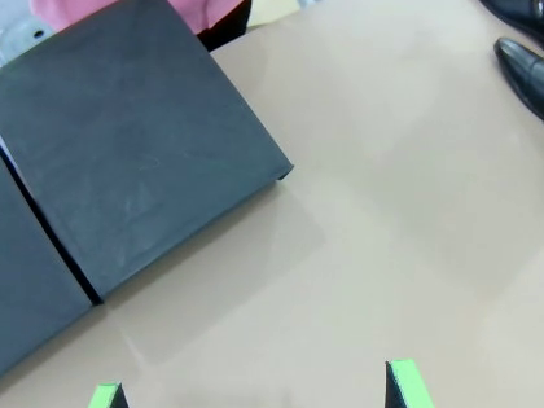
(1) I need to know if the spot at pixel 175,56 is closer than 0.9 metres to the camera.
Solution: yes
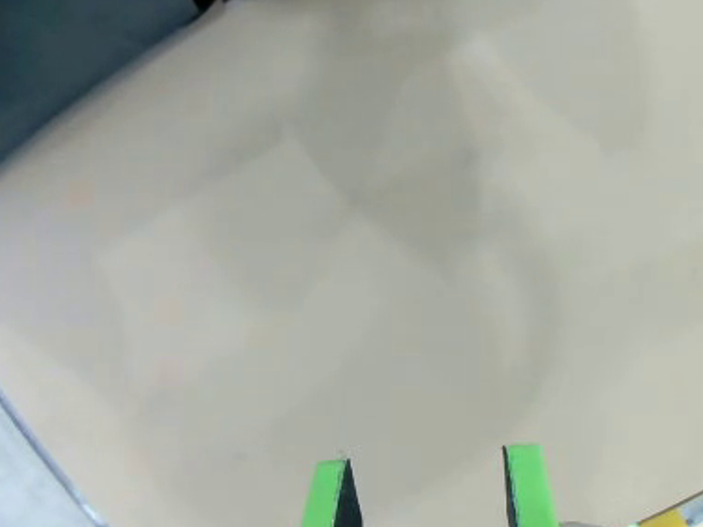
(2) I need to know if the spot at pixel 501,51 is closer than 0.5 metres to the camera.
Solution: yes
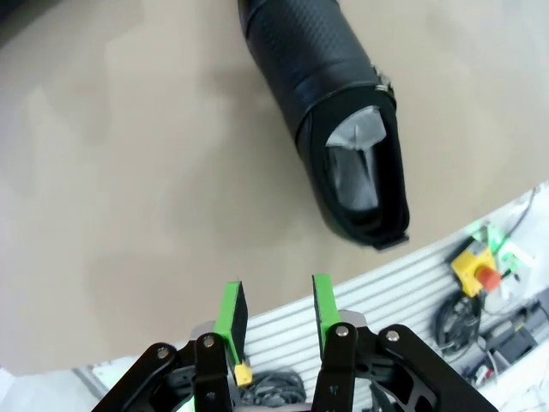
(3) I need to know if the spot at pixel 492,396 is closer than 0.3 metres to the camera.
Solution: no
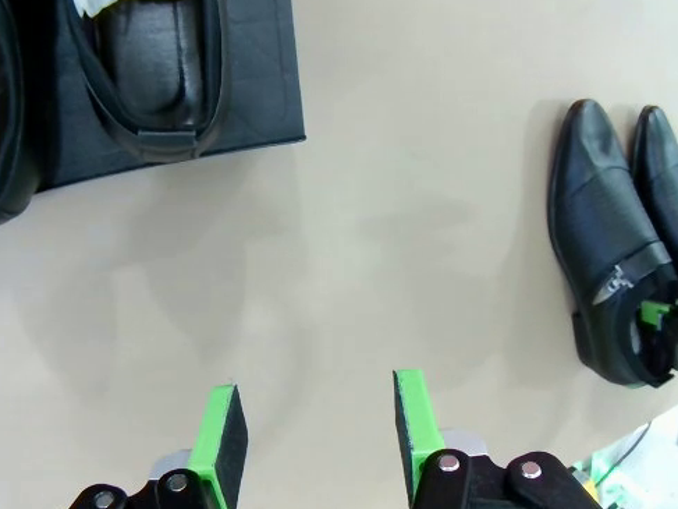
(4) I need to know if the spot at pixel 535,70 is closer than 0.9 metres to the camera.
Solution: yes
